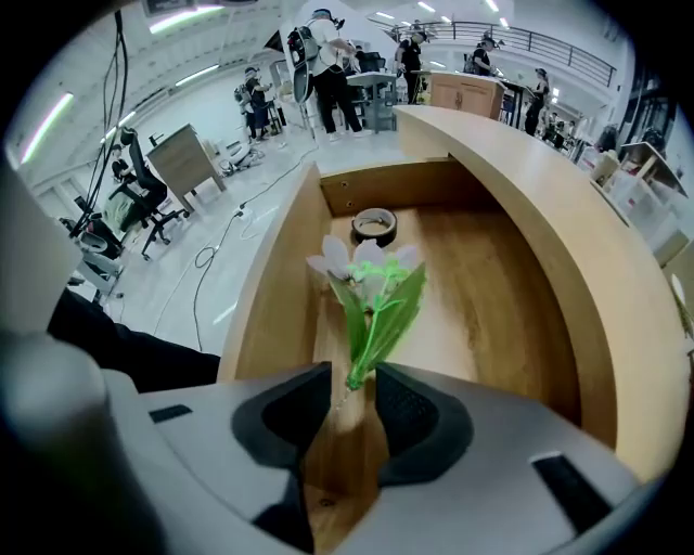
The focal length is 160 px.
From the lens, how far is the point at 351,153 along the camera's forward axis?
127.6cm

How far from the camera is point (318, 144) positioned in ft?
5.248

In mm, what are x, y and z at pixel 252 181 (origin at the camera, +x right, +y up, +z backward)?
(-916, 934, -1244)

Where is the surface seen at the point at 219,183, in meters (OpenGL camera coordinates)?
(-1.277, 0.957, -1.195)

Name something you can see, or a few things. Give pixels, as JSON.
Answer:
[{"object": "open drawer", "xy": [499, 304]}, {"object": "artificial flower", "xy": [374, 285]}]

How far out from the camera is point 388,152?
3.992 feet

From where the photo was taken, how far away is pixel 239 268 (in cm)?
67.8

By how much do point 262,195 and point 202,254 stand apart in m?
0.585

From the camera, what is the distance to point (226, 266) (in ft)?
2.291

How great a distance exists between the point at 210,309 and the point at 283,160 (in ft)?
5.349

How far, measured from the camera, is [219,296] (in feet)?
1.985

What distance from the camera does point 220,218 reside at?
38.30 inches

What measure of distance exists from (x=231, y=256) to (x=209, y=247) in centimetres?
26.5

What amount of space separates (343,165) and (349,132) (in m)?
1.315

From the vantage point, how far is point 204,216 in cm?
105.5
